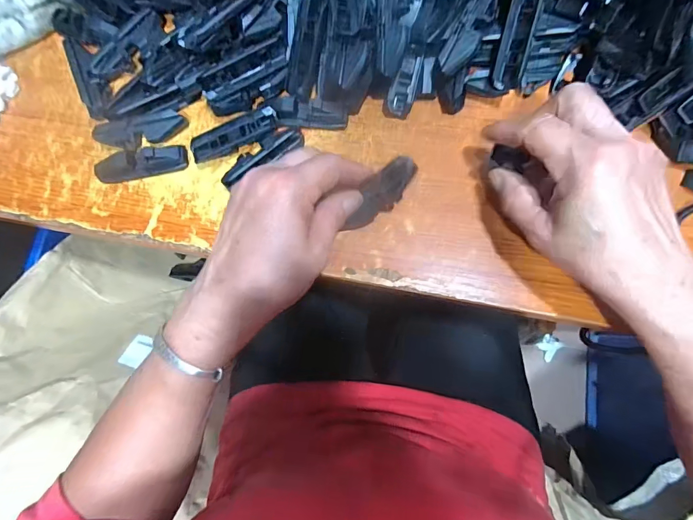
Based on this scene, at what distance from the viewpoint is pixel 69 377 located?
22.32 inches

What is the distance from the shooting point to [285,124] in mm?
307

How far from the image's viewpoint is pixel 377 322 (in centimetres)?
51.3

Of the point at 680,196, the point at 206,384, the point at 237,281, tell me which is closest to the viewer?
the point at 237,281

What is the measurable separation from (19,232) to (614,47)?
81.9 centimetres

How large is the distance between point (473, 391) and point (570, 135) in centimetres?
34.8

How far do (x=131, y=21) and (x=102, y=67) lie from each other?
0.046 metres

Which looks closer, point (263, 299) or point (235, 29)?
point (263, 299)

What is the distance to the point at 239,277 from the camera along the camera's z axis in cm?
21.4

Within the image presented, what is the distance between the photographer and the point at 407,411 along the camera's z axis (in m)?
0.411

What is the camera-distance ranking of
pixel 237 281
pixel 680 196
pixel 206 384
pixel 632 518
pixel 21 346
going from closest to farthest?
pixel 237 281, pixel 206 384, pixel 680 196, pixel 632 518, pixel 21 346

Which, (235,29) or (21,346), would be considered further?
(21,346)

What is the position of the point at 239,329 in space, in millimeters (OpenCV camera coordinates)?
(-61, 40, 222)

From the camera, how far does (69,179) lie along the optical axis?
1.071ft

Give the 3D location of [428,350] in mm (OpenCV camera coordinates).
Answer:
(106, 116, 499)

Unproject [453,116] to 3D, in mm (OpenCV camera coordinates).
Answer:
(87, -117, 316)

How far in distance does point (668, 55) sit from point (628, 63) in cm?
2.3

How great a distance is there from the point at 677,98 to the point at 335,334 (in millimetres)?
404

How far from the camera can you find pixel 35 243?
2.043 feet

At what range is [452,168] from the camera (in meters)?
0.307

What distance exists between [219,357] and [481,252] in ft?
0.652

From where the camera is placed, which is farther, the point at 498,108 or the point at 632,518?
the point at 632,518

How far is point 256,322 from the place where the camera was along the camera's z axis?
226mm
